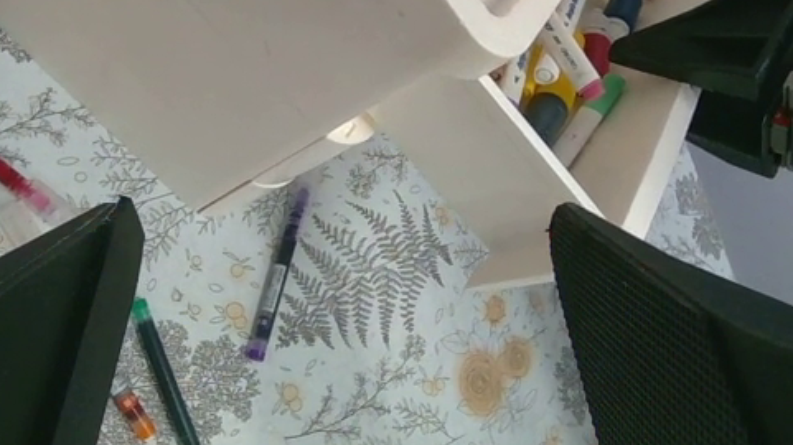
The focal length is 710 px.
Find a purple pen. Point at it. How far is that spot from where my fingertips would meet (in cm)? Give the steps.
Where the fingertips would meet: at (340, 211), depth ≈ 14.9 cm
Purple pen: at (258, 345), depth ≈ 41.7 cm
Forward = object depth - fingertip depth = 41.7 - 14.9 = 26.8 cm
Right of the fingertips ≈ -5.3 cm
Down from the fingertips ≈ 11.3 cm
Total distance = sqrt(forward^2 + right^2 + down^2) = sqrt(26.8^2 + (-5.3)^2 + 11.3^2) = 29.6 cm
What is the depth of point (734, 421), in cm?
7.7
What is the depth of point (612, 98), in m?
0.374
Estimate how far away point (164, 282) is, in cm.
40.5
